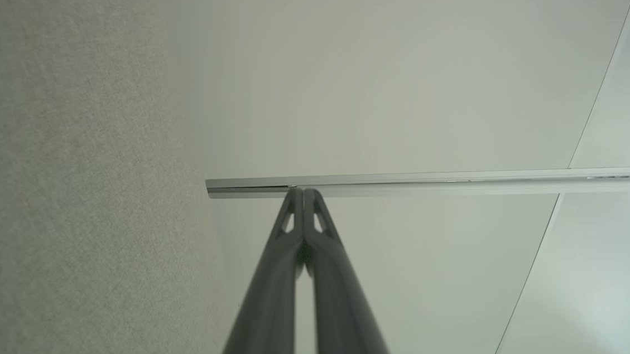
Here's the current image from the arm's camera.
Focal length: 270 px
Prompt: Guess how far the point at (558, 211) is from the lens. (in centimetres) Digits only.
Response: 73.0

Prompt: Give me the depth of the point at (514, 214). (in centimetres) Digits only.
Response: 76.8

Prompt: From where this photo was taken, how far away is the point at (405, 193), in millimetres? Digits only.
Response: 743

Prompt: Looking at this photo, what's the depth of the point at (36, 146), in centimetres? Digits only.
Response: 15.0

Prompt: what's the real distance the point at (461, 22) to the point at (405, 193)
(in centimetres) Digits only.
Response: 41.7

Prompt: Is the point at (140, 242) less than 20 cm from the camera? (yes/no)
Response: No

